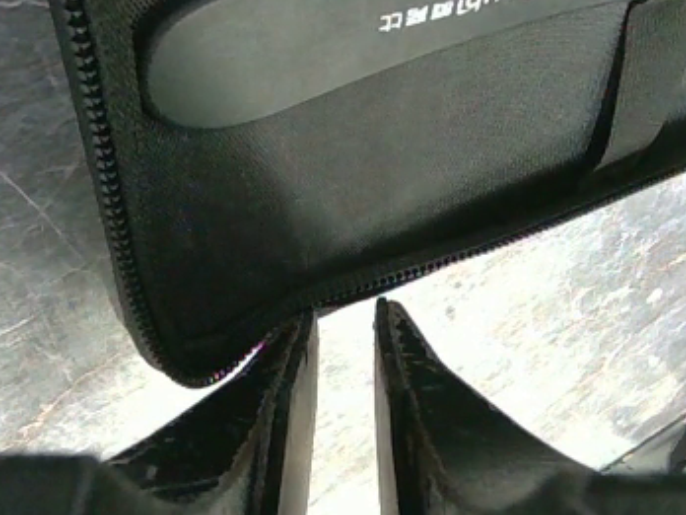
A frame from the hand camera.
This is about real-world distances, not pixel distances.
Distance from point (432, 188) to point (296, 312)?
around 3.4 centimetres
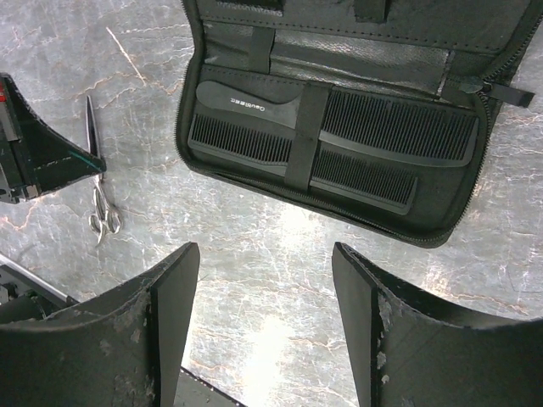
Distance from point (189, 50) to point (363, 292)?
around 25.4 centimetres
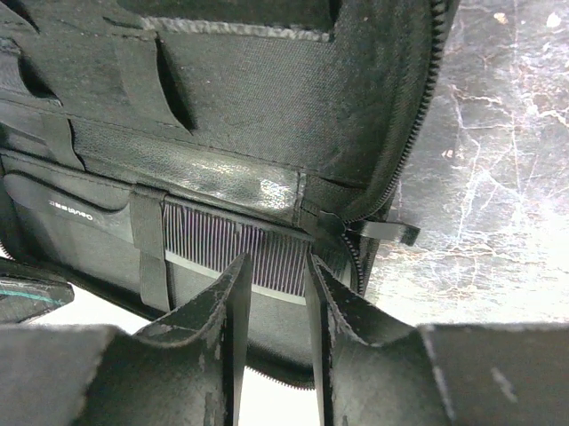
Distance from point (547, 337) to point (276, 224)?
around 11.7 centimetres
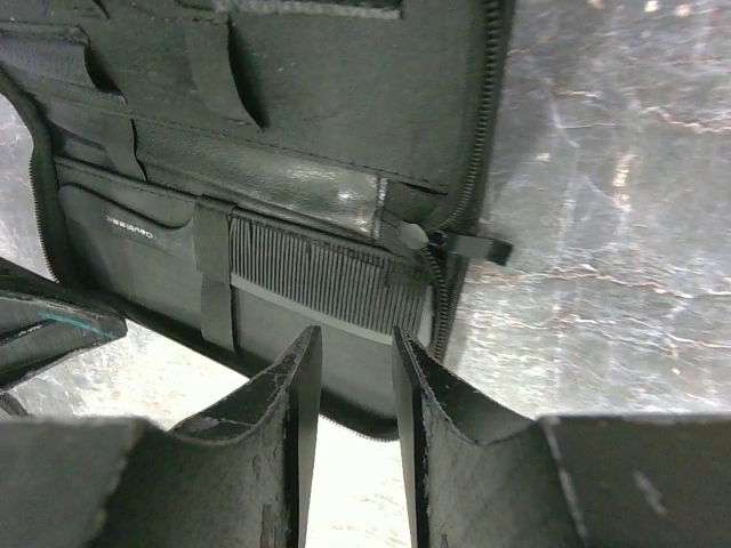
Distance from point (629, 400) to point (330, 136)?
around 14.1 centimetres
